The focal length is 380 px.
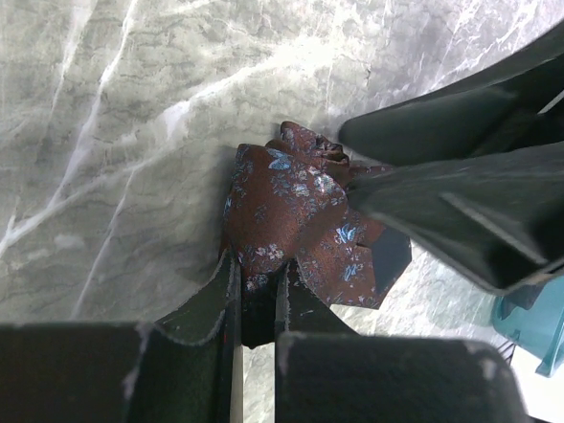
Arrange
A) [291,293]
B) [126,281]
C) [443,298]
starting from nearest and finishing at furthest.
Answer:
[291,293] → [126,281] → [443,298]

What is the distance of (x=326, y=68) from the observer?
188mm

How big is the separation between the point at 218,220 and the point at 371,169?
72 millimetres

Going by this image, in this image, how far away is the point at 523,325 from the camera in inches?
20.83

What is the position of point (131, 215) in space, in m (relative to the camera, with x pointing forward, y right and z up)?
(0.139, -0.056, -0.002)

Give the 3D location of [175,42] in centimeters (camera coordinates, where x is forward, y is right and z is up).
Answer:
(13.4, -3.8, 6.1)

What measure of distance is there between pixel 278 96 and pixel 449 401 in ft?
0.518

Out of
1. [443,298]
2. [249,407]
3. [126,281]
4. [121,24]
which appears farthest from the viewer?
[443,298]

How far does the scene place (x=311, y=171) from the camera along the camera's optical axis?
12.9cm

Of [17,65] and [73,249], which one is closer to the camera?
[17,65]

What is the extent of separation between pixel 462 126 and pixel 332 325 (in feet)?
0.422

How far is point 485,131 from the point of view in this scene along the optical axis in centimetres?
16.8

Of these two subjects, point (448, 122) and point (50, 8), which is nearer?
point (50, 8)

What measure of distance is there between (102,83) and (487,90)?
0.147 metres

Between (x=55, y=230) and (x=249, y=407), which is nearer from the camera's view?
(x=55, y=230)

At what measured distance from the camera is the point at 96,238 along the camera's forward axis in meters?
0.132

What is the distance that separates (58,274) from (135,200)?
0.036 m

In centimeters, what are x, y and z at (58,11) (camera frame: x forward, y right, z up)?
(10.9, -6.5, 5.9)

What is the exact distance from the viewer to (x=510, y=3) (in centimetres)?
31.6

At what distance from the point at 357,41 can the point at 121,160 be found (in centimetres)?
13.8

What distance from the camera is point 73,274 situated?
0.130 meters

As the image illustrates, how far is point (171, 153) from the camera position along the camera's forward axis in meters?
0.144

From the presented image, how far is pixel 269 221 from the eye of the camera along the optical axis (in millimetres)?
124
